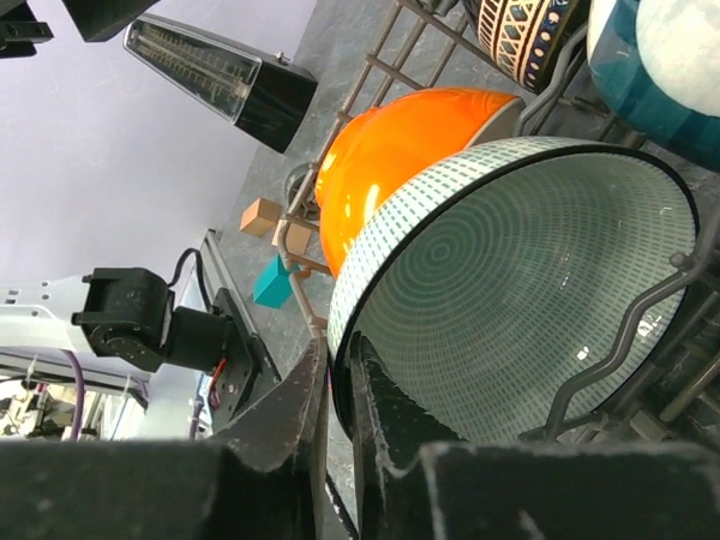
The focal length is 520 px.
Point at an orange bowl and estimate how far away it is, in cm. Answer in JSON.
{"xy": [406, 135], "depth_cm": 19.9}
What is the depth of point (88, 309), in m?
0.480
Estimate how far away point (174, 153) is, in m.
0.770
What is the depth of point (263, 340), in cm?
50.8
